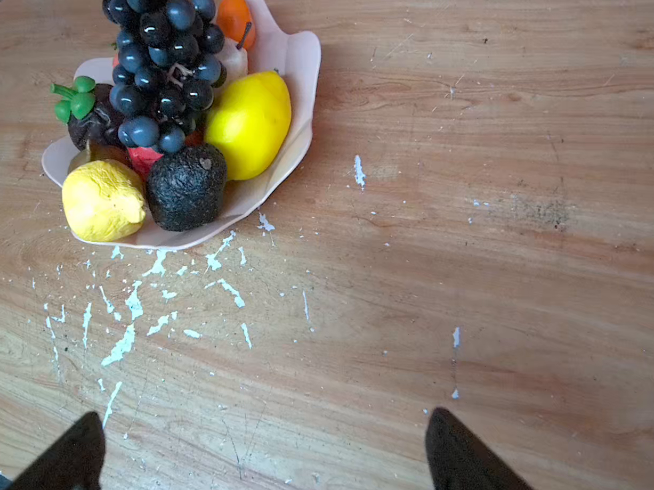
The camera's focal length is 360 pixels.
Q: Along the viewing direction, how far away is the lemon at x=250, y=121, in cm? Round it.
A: 26 cm
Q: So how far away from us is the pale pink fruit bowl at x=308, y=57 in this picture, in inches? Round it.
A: 11 in
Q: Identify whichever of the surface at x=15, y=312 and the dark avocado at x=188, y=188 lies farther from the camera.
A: The surface at x=15, y=312
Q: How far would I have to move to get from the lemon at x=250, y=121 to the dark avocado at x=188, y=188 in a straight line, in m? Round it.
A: 0.07 m
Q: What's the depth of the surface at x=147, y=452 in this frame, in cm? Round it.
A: 26 cm
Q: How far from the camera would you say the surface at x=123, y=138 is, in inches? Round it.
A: 9 in
